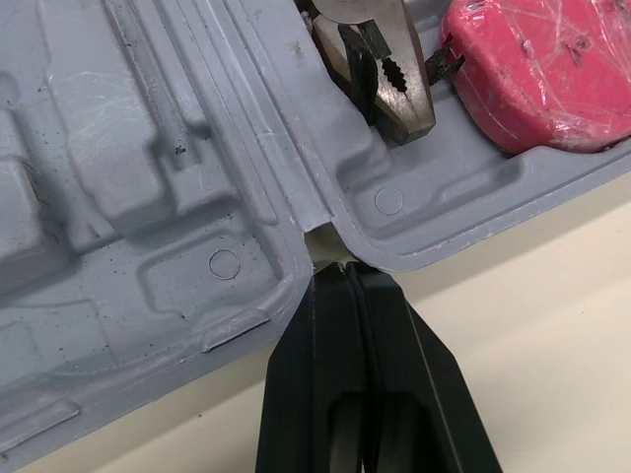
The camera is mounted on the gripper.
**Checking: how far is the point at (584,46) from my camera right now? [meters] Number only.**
0.100

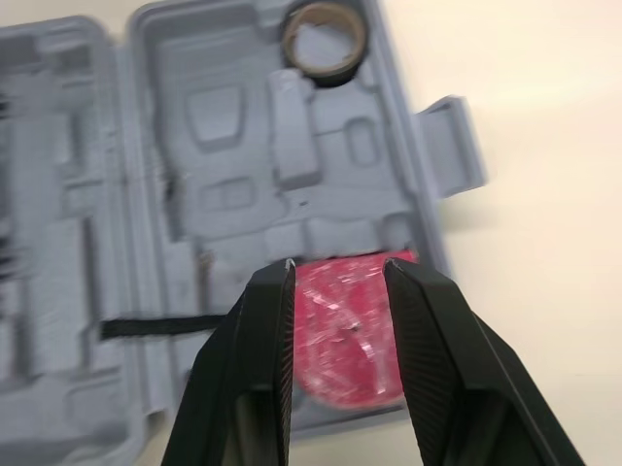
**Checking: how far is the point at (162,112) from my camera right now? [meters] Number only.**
0.182

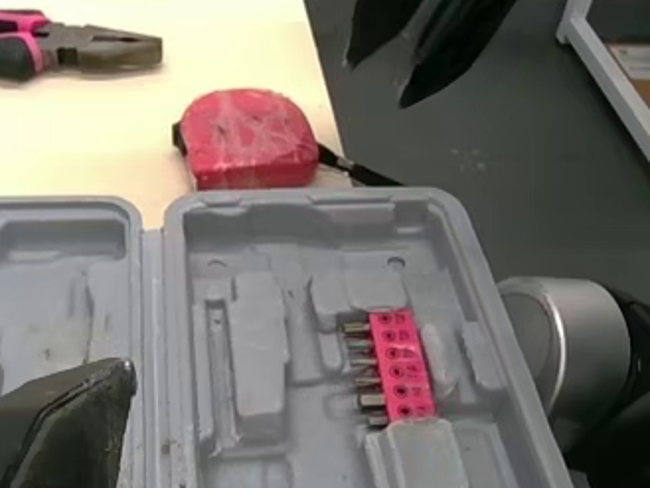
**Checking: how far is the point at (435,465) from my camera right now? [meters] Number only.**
0.232

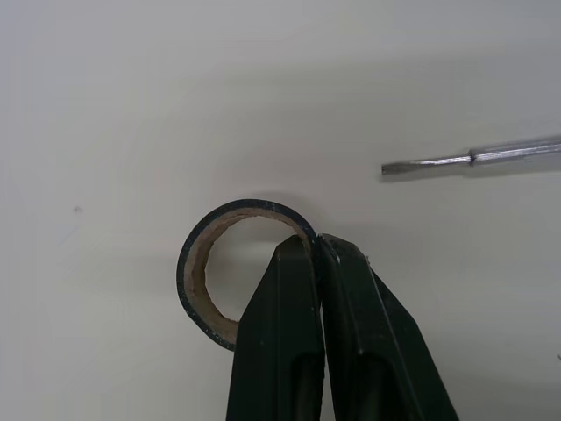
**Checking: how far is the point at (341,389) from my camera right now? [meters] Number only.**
0.064

